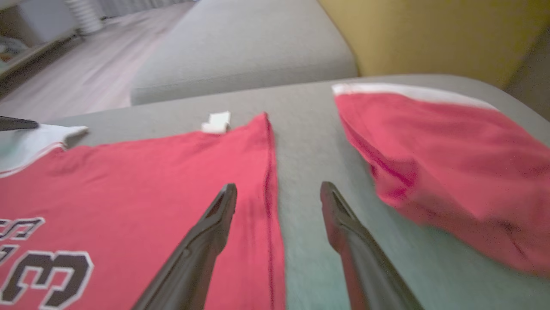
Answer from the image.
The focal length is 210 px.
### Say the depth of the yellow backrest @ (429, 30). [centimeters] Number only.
35.3

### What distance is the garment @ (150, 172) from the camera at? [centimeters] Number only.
21.7

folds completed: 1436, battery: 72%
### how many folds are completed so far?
1436 folds

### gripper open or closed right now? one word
Open

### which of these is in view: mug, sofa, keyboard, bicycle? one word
Sofa

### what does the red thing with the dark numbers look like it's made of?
It looks like it's made of fabric.

